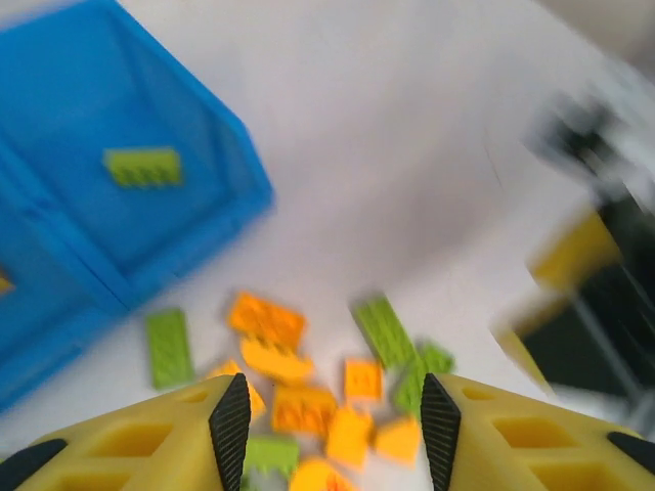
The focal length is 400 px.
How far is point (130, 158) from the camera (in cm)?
37.9
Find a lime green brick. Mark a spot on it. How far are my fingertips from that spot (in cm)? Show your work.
Where the fingertips would meet: at (334, 394), depth ≈ 9.4 cm
Lime green brick: at (146, 168), depth ≈ 38.0 cm
Ahead = object depth − fingertip depth = 38.0 − 9.4 = 28.6 cm
Right of the fingertips ≈ -17.4 cm
Down from the fingertips ≈ -10.8 cm
Straight-line distance = √(ahead² + right² + down²) = √(28.6² + (-17.4)² + (-10.8)²) = 35.2 cm
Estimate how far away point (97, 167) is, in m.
0.40
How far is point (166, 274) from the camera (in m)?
0.32
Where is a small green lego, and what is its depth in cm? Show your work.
Pixel: (167, 324)
Opposite edges: (162, 311), (174, 384)
Span in the image = √((174 − 162)² + (384 − 311)²) = 74 px
True span ≈ 6.3 cm
Distance = focal length × true span / span in the image = 400 × 6.3 / 74 = 34.1 cm
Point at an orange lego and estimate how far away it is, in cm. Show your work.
Pixel: (256, 316)
Opposite edges: (233, 308), (301, 335)
Span in the image = √((301 − 233)² + (335 − 308)²) = 73 px
True span ≈ 6.3 cm
Distance = focal length × true span / span in the image = 400 × 6.3 / 73 = 34.5 cm
